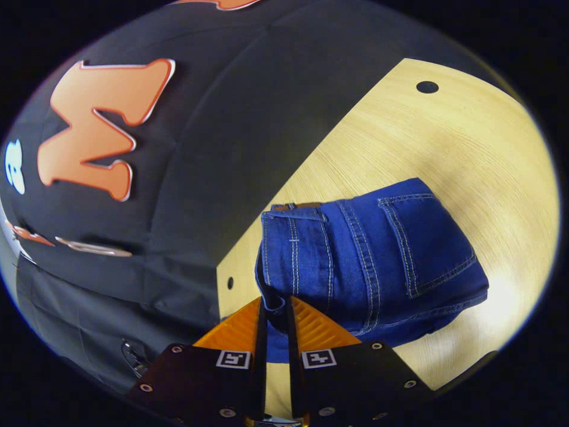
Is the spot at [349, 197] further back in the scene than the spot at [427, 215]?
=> yes
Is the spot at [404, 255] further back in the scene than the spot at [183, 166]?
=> no
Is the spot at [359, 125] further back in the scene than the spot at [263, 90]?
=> yes
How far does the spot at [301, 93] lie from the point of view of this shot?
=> 31.2 cm
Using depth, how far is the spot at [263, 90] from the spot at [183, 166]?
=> 24.8 cm
